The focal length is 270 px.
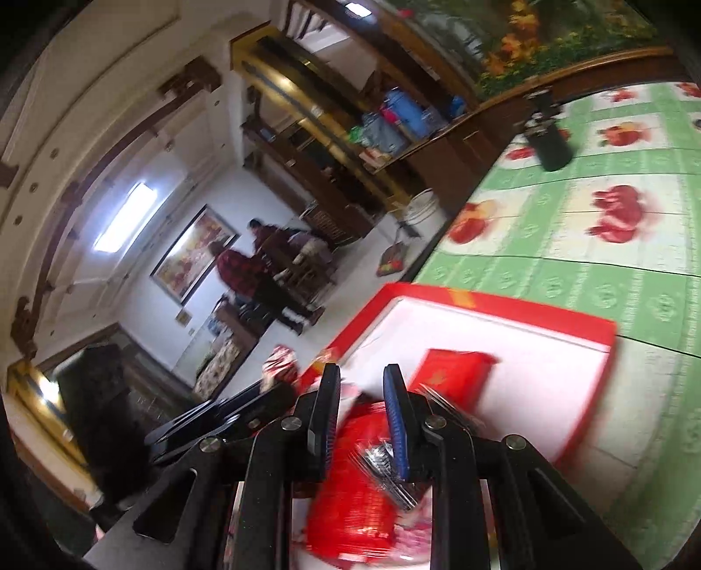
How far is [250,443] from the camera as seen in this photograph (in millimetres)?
74

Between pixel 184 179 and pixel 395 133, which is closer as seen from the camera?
pixel 395 133

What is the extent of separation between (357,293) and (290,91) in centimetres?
196.4

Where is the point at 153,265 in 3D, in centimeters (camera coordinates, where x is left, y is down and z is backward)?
(382.1, -68.4, -394.6)

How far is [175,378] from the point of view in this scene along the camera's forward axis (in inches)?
156.73

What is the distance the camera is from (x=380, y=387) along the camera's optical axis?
238mm

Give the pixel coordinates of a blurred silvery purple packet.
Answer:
[390, 474]

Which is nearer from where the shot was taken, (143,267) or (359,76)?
(359,76)

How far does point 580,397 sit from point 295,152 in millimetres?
4066

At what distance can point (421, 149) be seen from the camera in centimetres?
138.5

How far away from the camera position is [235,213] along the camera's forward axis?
461.9 centimetres

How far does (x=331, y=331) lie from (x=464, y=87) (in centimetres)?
215.1

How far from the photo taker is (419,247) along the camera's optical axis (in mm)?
2227

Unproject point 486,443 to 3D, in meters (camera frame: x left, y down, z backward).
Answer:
(-0.042, 0.046, -0.072)

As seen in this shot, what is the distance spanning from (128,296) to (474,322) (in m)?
5.647

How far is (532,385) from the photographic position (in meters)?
0.133

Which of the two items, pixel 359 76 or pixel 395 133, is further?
pixel 359 76

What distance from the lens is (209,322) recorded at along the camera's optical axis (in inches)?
171.97
